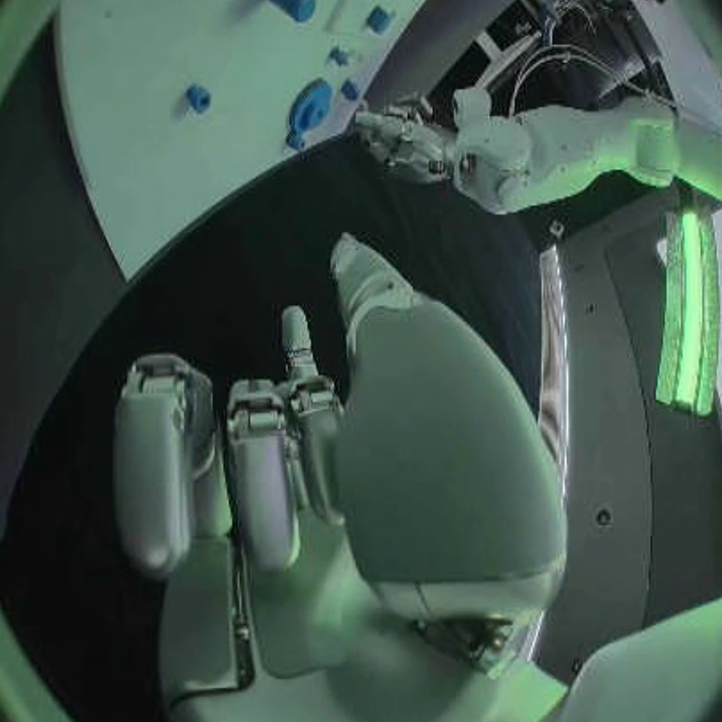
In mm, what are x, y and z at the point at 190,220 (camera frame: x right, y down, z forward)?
(-190, -124, 211)

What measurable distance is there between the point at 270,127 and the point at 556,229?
2.88 metres

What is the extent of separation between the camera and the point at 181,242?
22.1 centimetres

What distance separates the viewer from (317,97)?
0.21 meters

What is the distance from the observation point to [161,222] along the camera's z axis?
171mm

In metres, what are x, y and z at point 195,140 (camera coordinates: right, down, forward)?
(-0.138, -0.146, 0.140)

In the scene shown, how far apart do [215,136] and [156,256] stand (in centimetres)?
12.2

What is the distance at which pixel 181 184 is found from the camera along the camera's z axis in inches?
6.41

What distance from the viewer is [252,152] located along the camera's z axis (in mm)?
222

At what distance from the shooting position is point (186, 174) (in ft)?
0.52

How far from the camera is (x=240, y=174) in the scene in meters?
0.23

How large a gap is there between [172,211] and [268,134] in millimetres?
128

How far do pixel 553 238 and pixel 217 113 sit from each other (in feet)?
9.72

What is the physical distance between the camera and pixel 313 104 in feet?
0.71

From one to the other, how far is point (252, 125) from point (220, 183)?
0.207 ft

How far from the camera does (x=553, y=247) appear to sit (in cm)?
198.5

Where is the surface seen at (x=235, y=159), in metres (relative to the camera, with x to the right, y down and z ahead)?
(-0.137, -0.174, 0.206)
